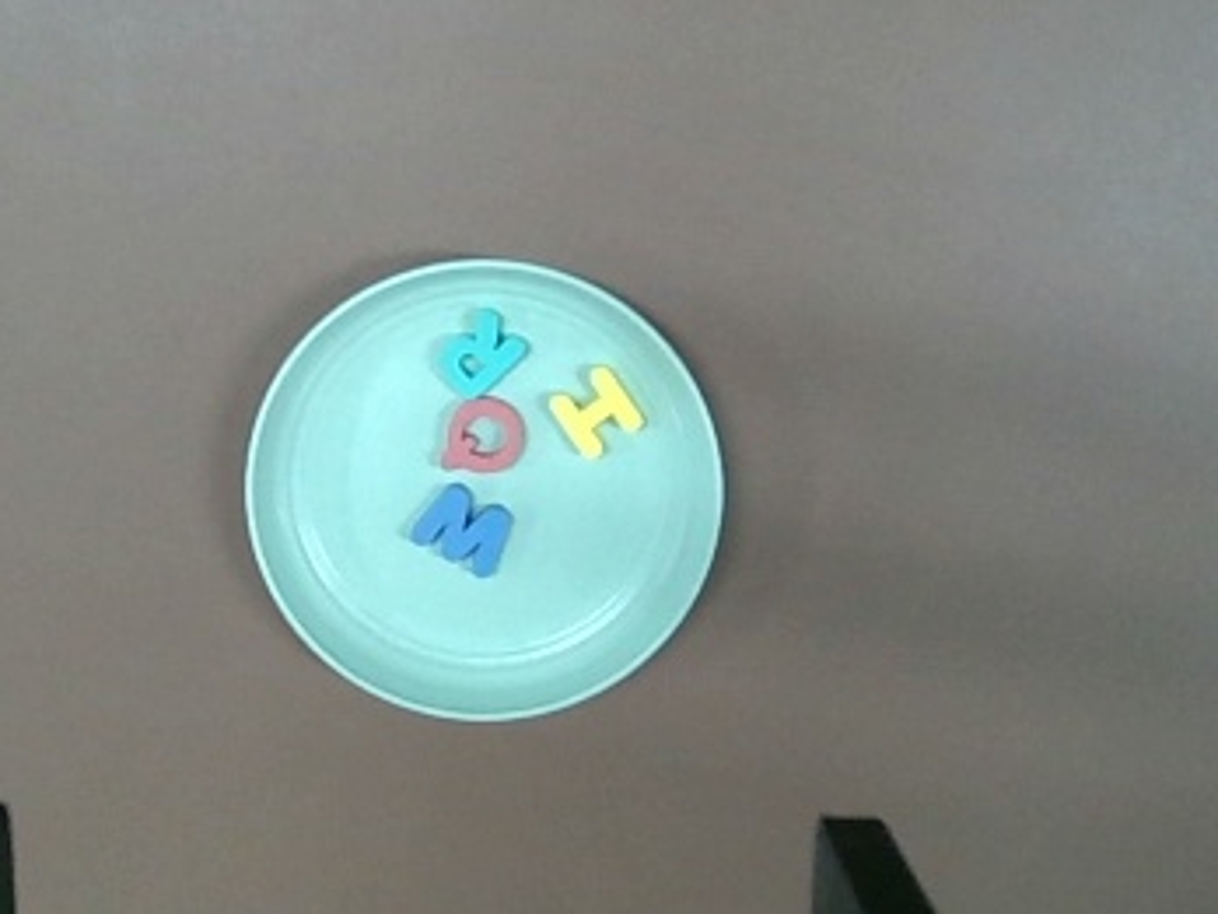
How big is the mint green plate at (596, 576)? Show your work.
True span ≈ 19.9 cm
Opposite edges: (318, 325), (650, 657)
Span in the image = √((650 - 318)² + (657 - 325)²) = 470 px
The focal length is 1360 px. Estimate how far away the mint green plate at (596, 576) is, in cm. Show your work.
Depth = focal length × true span / span in the image = 1360 × 19.9 / 470 = 57.6 cm
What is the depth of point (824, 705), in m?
0.612
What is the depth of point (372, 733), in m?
0.613
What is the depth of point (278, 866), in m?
0.625
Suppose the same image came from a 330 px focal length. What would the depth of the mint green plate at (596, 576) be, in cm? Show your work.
Depth = focal length × true span / span in the image = 330 × 19.9 / 470 = 14.0 cm
